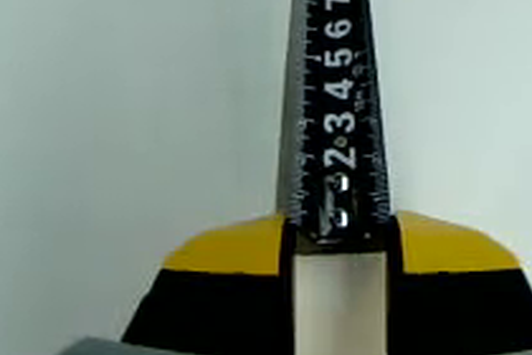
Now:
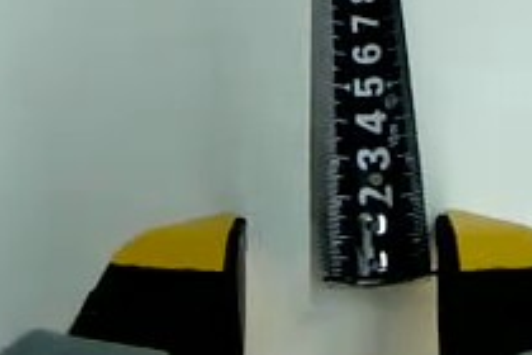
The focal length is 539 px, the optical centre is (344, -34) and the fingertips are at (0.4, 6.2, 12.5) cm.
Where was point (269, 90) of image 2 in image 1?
[250, 75]
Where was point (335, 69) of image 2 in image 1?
[307, 47]
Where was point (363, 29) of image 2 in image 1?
[336, 7]
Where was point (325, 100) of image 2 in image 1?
[300, 84]
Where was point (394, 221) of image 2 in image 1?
[357, 220]
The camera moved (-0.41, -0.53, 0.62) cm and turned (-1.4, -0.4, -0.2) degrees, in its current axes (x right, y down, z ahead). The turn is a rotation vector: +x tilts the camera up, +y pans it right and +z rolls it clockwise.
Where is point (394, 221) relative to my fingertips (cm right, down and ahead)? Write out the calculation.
In image 1: (357, 220)
Lens distortion: too large to triangulate
Depth ≈ 11.7 cm
Right of the camera ≈ 1.2 cm
Down from the camera ≈ 6.0 cm
Offset = (right, down, depth) - fingertips = (1.2, 6.0, 11.7) - (0.4, 6.2, 12.5) = (0.8, -0.2, -0.8) cm
Between the fingers? yes
